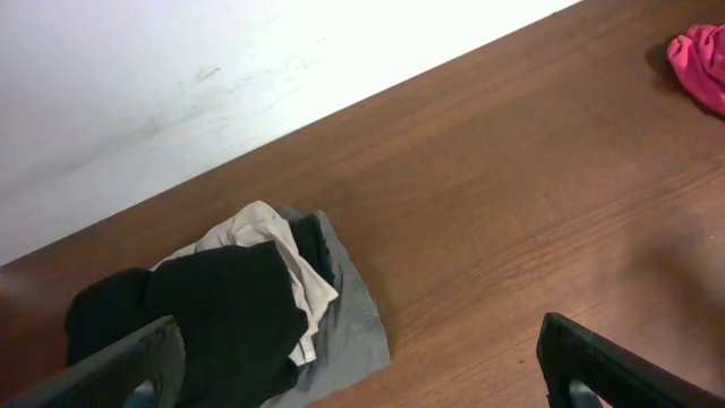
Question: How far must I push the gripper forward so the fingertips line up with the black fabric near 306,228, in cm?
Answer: 36.3

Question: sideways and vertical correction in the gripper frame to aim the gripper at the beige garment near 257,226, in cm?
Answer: left: 12.1, then down: 13.4

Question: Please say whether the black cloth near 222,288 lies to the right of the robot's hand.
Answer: nope

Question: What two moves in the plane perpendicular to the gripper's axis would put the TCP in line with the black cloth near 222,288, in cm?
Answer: left: 13.6, then down: 15.7

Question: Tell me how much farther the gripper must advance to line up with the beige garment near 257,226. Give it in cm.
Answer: 29.4

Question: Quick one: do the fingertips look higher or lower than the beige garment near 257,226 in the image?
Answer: lower

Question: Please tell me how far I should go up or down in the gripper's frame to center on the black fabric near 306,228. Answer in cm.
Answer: down: 17.6

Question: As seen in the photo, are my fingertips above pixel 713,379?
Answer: yep

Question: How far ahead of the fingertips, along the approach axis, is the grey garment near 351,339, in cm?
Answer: 23.8

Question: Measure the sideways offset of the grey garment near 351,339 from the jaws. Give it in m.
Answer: left: 0.014

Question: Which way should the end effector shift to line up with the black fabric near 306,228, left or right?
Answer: left

